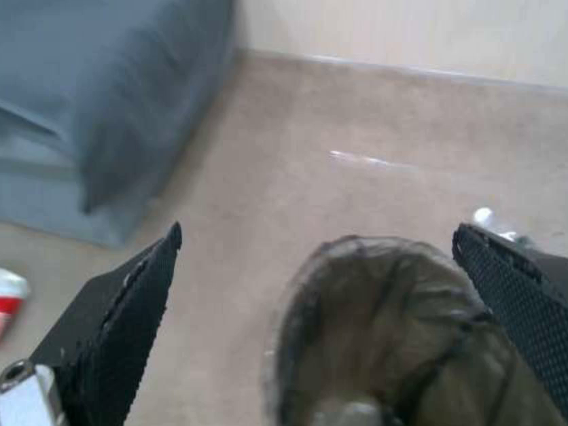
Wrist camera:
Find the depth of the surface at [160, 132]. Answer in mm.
697
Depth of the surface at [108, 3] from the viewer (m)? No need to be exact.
0.66
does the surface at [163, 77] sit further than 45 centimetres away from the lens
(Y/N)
Y
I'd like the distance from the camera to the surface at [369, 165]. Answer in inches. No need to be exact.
34
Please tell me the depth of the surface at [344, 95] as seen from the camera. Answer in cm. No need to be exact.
108
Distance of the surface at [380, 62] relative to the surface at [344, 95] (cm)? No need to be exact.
22
